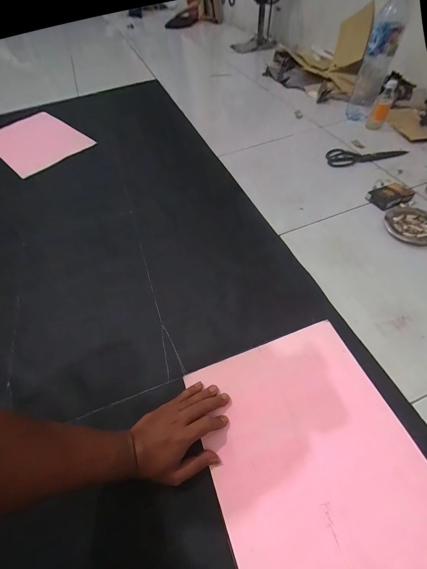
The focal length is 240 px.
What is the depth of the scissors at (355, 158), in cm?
71.6
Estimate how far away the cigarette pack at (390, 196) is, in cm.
60.1
